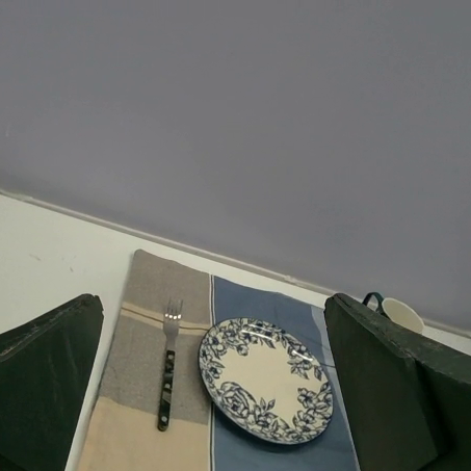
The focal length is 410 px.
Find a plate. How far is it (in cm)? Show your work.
Position in the image: (264, 380)
Edges: (212, 327), (318, 434)
Size in the image = √((318 - 212)² + (434 - 327)²) = 151 px
True size ≈ 21.0 cm
Distance = focal length × true size / size in the image = 410 × 21.0 / 151 = 57.0 cm
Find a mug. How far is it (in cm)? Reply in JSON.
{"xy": [394, 309], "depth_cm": 71.1}
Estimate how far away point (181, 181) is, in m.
0.72
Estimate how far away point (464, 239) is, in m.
0.83
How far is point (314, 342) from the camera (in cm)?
71.3
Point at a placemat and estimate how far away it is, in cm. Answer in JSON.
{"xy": [204, 458], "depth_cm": 47.0}
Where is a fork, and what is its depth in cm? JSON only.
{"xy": [172, 316], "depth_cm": 62.4}
